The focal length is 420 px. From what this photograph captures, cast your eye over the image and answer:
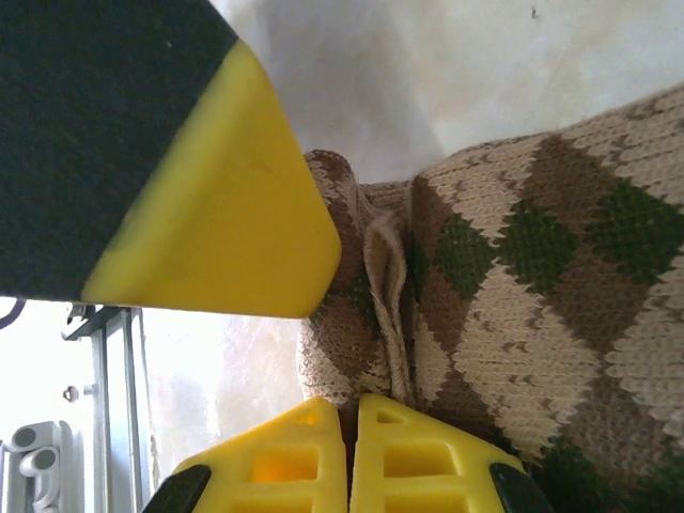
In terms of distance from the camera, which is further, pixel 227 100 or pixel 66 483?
pixel 66 483

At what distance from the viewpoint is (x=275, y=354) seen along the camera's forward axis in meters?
0.14

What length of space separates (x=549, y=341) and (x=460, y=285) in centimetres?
1.9

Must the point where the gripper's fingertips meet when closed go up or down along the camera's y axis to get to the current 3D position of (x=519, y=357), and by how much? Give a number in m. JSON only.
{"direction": "up", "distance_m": 0.018}

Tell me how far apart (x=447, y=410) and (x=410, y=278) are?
0.03 metres

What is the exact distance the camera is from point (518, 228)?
78 millimetres

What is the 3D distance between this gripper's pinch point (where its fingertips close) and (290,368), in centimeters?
4.1

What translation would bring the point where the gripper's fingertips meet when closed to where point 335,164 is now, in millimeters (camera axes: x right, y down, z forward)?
(-2, -58, 4)

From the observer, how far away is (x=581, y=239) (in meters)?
0.07

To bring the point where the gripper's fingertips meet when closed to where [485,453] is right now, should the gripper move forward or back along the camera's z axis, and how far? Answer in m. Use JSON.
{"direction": "back", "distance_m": 0.026}

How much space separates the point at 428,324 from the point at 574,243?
1.31 inches

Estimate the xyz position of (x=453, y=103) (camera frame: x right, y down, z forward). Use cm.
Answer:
(2.8, -4.0, 10.6)

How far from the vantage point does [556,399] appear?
0.07 metres

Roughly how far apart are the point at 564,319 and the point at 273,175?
5.4 cm

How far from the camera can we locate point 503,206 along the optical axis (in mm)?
80

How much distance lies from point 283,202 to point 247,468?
0.133 ft

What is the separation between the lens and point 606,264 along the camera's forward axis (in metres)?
0.07

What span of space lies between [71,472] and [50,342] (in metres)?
0.10

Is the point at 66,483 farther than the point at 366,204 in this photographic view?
Yes

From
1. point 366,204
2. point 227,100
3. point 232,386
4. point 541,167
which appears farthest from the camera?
point 232,386

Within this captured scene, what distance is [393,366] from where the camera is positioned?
0.297ft

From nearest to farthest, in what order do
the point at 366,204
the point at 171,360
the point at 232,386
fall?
the point at 366,204
the point at 232,386
the point at 171,360

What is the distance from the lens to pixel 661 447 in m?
0.06

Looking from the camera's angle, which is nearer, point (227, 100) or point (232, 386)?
point (227, 100)

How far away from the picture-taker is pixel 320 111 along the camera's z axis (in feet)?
0.45

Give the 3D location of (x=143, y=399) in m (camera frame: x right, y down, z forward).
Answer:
(-0.090, 0.063, 0.189)

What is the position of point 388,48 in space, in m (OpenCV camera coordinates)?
(0.014, -0.062, 0.122)
